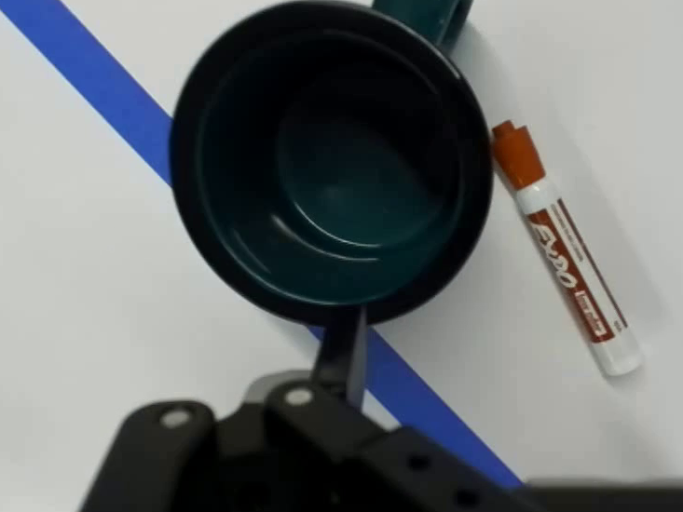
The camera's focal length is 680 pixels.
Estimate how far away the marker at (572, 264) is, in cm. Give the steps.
Real span ≈ 12.2 cm
Endpoints: (503, 123), (626, 373)
Span in the image = √((626 - 503)² + (373 - 123)²) = 279 px
Depth = focal length × real span / span in the image = 680 × 12.2 / 279 = 29.7 cm
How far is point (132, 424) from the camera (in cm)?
10.6
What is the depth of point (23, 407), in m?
0.34
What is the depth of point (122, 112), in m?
0.31
